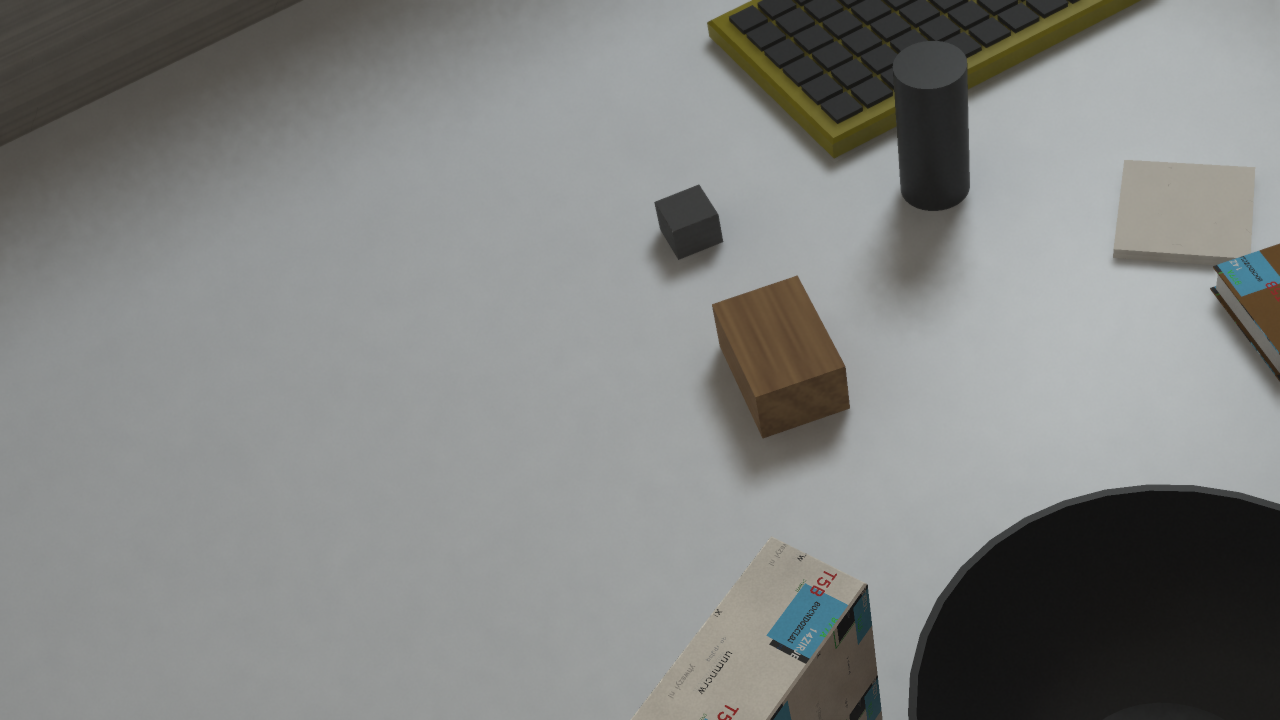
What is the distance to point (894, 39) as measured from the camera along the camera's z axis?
3.087 feet

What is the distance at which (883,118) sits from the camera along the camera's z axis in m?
0.909

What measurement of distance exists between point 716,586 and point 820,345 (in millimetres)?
122

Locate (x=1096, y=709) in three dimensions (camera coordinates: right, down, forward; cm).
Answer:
(17.9, 13.7, 67.9)

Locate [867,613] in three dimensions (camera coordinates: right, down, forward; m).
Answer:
(0.074, 0.082, 0.563)

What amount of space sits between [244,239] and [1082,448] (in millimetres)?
460

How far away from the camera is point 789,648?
541 millimetres

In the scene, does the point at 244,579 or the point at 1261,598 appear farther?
the point at 244,579

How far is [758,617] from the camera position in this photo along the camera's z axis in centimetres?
55.0

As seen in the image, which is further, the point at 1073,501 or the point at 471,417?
the point at 471,417

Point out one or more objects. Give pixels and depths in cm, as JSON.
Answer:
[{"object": "tile", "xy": [1184, 212], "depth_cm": 84.0}]

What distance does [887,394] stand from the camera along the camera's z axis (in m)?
0.804

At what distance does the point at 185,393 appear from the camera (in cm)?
87.7

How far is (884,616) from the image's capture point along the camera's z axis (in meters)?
0.728

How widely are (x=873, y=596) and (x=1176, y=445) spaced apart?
0.499 ft

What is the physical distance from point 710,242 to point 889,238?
90 millimetres

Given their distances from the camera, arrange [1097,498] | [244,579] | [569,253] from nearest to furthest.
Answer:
[1097,498], [244,579], [569,253]

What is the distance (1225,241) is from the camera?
824 mm
